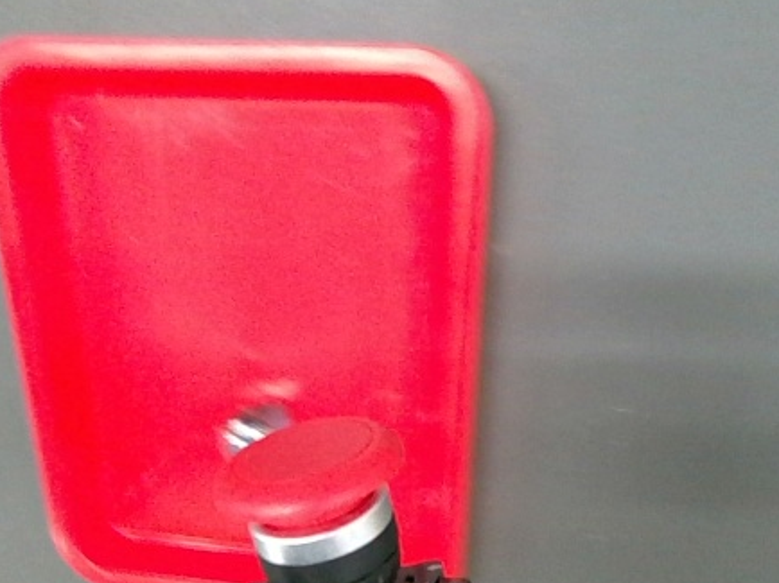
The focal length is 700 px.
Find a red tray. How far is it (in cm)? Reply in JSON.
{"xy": [241, 226], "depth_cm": 38.7}
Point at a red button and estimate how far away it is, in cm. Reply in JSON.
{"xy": [297, 483], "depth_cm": 13.2}
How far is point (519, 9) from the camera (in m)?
0.330
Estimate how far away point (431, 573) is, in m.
0.158
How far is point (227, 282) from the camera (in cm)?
40.0
